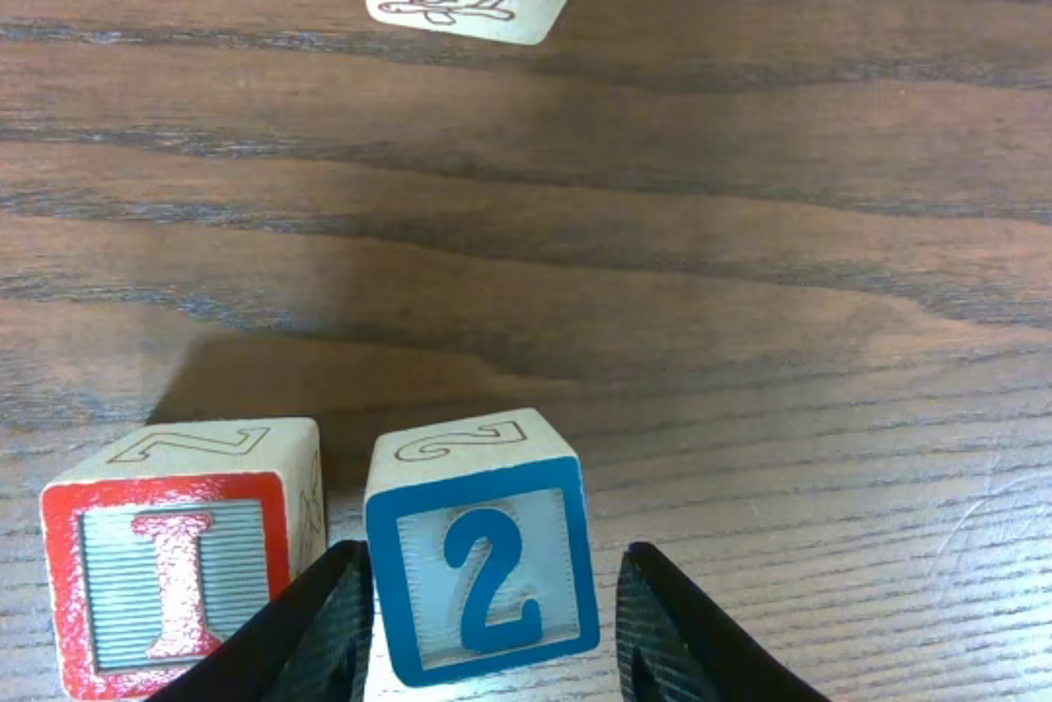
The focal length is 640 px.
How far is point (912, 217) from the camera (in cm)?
11.9
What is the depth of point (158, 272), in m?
0.105
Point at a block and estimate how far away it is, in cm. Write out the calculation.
Pixel: (474, 494)
Edges: (375, 565), (587, 527)
Size in pixels = √((587 − 375)² + (565 − 527)²) = 215 px
Actual size ≈ 2.7 cm
Distance = focal length × actual size / size in pixels = 640 × 2.7 / 215 = 8.0 cm
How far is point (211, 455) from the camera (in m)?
0.088
